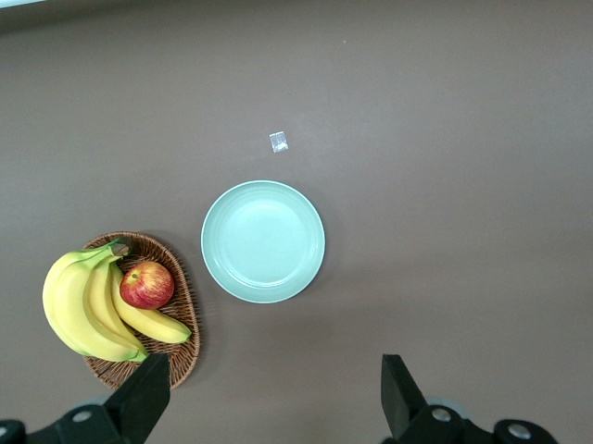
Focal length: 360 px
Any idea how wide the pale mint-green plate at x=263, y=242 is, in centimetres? 19.8 centimetres.
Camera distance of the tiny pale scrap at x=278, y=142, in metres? 0.581 metres.
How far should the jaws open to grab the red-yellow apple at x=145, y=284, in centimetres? 7.4 centimetres.
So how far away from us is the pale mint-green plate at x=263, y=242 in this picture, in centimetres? 59.1 centimetres.
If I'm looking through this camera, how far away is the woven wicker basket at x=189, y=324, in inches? 23.4 inches.
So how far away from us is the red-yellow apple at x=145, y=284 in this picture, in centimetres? 54.3 centimetres.
